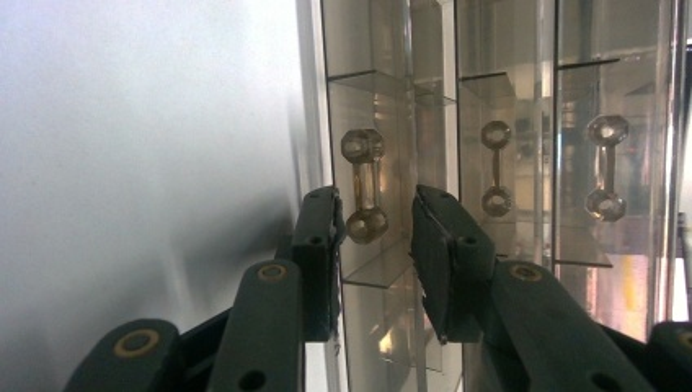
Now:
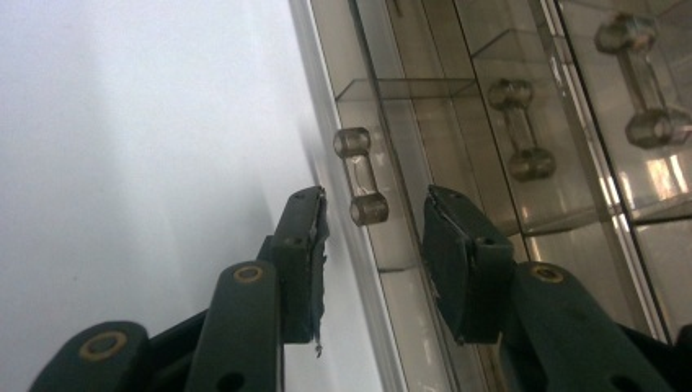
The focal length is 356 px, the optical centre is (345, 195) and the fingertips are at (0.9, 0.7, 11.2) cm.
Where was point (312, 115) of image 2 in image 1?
[300, 90]
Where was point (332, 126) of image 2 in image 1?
[316, 110]
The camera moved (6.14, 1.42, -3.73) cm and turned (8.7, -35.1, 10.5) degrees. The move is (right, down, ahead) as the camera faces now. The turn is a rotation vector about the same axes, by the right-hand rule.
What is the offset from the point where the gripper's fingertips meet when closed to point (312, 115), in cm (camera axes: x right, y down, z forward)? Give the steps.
Same point in image 1: (300, 90)
Lens distortion: small
With the camera's turn undone = (300, 90) rotated by (-8.7, 35.1, -10.5) degrees = (514, 129)
Shift in x = 514 - 312 = 202 px
Pixels from centre = 514 - 345 = 169 px
Depth = (focal length × move right - pixels from centre × move ahead) / shift = (356 × 6.14 - 169 × (-3.73)) / 202 = (2185.84 - (-630.37)) / 202 = 2816.21 / 202 = 13.9 cm
Right of the camera = (x - centre x) × depth / focal length = (312 - 345) × 13.9 / 356 = -1.3 cm
Down from the camera = (y - centre y) × depth / focal length = (115 - 195) × 13.9 / 356 = -3.1 cm
From the fingertips = (right, down, depth) - fingertips = (-1.3, -3.1, 13.9) - (0.9, 0.7, 11.2) = (-2.2, -3.8, 2.7) cm
Is that point where the fingertips would close? no
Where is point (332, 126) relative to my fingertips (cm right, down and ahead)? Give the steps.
Same point in image 1: (316, 110)
Lens distortion: small
With the camera's turn undone = (316, 110) rotated by (-8.7, 35.1, -10.5) degrees = (538, 144)
Shift in x = 538 - 332 = 206 px
Pixels from centre = 538 - 345 = 193 px
Depth = (focal length × move right - pixels from centre × move ahead) / shift = (356 × 6.14 - 193 × (-3.73)) / 206 = (2185.84 - (-719.89)) / 206 = 2905.73 / 206 = 14.1 cm
Right of the camera = (x - centre x) × depth / focal length = (332 - 345) × 14.1 / 356 = -0.5 cm
Down from the camera = (y - centre y) × depth / focal length = (126 - 195) × 14.1 / 356 = -2.7 cm
From the fingertips = (right, down, depth) - fingertips = (-0.5, -2.7, 14.1) - (0.9, 0.7, 11.2) = (-1.4, -3.4, 2.9) cm
Is that point where the fingertips would close? no
